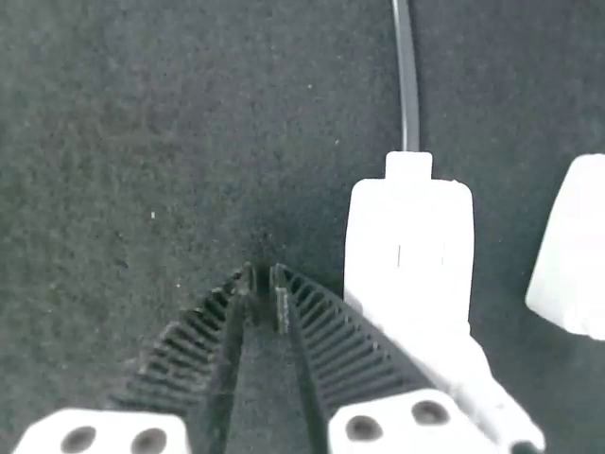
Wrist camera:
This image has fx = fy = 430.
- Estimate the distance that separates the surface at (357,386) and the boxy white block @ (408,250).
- 3 cm.
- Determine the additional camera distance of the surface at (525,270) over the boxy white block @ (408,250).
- 3 cm.
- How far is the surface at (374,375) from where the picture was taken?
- 9 cm.
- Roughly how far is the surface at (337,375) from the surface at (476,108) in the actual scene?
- 8 cm.
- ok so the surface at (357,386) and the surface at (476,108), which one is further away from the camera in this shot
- The surface at (476,108).
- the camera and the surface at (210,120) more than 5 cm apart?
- Yes.
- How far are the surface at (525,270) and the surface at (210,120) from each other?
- 10 cm.
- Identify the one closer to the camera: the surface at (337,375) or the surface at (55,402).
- The surface at (337,375).
